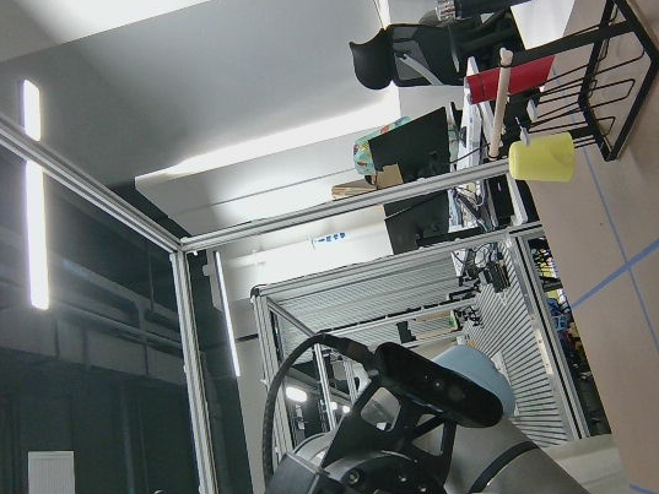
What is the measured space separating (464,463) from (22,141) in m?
0.837

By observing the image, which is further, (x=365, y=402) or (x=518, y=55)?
(x=518, y=55)

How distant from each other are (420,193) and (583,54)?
22.30 inches

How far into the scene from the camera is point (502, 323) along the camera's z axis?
2347 mm

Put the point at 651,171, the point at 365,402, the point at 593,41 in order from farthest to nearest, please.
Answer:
the point at 651,171 → the point at 593,41 → the point at 365,402

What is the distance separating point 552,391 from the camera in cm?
180.6

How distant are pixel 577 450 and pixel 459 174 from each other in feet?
2.867

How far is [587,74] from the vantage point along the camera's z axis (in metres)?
0.892

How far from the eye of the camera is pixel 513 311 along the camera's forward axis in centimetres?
207.8

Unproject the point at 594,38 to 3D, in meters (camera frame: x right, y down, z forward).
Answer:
(0.342, -0.270, 0.727)

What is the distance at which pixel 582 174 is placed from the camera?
1.037 meters

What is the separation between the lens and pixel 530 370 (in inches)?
80.24

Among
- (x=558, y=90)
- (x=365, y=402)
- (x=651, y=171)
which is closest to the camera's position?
(x=365, y=402)

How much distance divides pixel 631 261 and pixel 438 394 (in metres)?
0.724

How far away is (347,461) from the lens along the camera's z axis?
0.319 meters

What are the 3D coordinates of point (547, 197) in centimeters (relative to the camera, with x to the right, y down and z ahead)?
(49.3, -11.1, 126.9)

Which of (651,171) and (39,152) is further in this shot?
(39,152)

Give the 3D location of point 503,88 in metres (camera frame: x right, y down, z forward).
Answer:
(0.243, -0.221, 0.789)

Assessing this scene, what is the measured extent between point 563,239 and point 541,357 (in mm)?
740

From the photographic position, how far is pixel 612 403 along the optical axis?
1.170 meters

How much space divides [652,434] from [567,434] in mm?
826

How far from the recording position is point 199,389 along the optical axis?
1.408 m

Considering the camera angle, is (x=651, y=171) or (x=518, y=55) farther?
(x=651, y=171)
